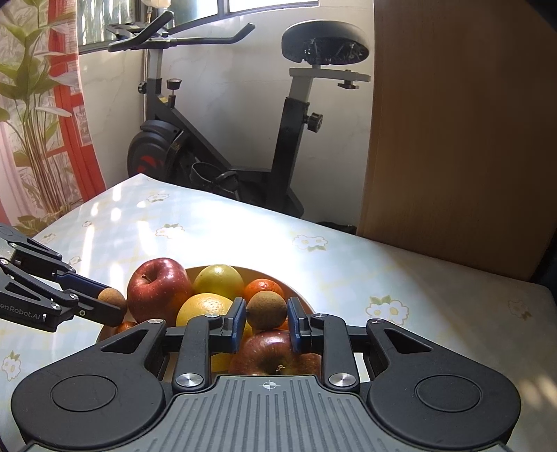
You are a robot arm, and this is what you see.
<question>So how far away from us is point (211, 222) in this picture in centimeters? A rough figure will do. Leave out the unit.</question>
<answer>39</answer>
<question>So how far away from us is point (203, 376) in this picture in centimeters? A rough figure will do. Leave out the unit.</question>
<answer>6</answer>
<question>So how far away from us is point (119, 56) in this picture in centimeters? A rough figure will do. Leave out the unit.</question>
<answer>88</answer>
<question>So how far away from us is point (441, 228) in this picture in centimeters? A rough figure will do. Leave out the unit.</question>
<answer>30</answer>
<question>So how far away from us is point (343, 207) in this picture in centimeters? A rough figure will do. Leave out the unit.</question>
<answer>104</answer>
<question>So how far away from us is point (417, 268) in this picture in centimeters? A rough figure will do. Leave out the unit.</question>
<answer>29</answer>
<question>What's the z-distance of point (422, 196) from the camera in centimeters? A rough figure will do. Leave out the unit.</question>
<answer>30</answer>
